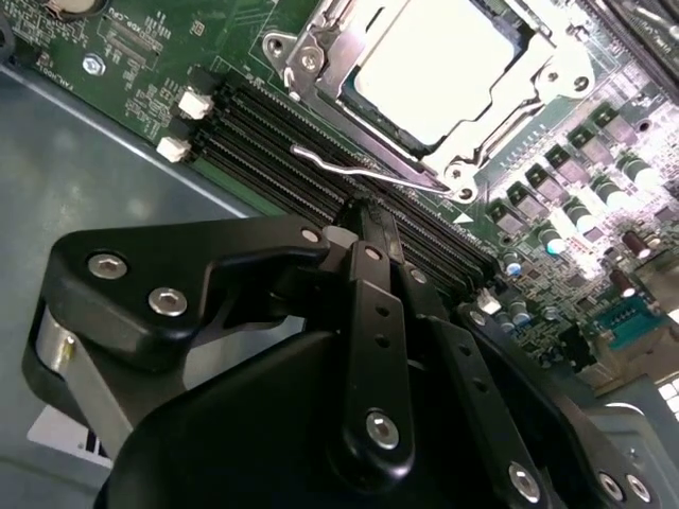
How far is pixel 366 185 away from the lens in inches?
7.01

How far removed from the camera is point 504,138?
160 millimetres

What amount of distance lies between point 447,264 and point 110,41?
166mm

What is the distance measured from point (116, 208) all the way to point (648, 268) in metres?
0.242

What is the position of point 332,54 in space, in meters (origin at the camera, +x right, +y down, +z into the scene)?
(-0.002, -0.068, 0.144)

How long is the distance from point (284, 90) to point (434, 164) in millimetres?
65

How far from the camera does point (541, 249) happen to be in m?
0.193

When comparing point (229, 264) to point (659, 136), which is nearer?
point (229, 264)

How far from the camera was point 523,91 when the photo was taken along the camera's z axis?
0.488 ft

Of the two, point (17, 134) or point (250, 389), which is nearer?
point (250, 389)

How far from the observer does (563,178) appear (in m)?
0.170

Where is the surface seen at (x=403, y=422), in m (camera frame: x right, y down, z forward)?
(0.010, 0.027, 0.067)

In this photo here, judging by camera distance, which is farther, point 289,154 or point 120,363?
point 289,154

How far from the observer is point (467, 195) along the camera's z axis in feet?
0.594

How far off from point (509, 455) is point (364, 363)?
0.093 ft

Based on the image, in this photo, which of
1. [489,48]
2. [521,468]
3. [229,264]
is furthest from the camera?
[489,48]

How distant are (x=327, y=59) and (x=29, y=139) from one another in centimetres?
12.4

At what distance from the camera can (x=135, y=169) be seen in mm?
171

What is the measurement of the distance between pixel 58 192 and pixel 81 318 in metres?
0.141

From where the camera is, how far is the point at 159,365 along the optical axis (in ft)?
0.234

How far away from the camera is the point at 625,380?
19.9 cm

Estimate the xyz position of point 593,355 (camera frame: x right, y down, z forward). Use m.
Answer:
(0.124, 0.051, 0.202)

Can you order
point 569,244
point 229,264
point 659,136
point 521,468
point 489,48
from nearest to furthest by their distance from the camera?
1. point 521,468
2. point 229,264
3. point 489,48
4. point 659,136
5. point 569,244
